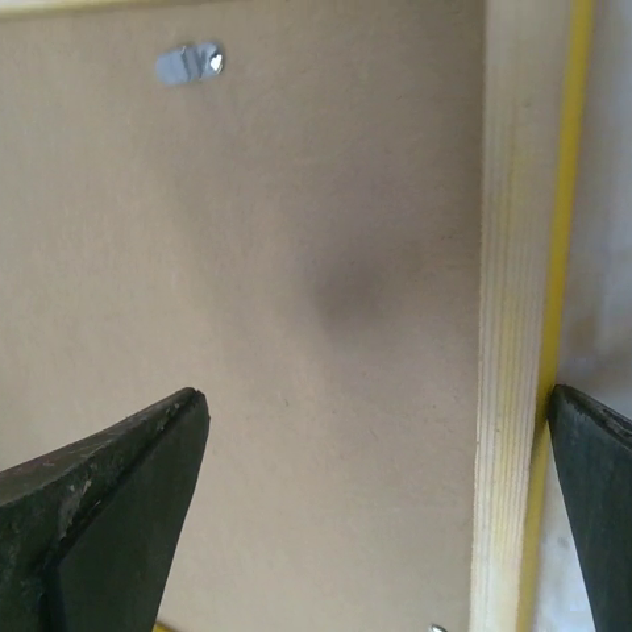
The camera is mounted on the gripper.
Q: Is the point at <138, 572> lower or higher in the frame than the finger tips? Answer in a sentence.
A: In the frame, the point at <138, 572> appears lower than the finger tips.
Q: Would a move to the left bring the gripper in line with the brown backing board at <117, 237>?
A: yep
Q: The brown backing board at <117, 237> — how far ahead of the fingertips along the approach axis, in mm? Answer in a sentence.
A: Looking down the gripper's axis, the fingertips are behind the brown backing board at <117, 237> by 77 mm.
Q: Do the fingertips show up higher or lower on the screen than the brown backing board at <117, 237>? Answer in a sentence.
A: The fingertips are lower in the picture.
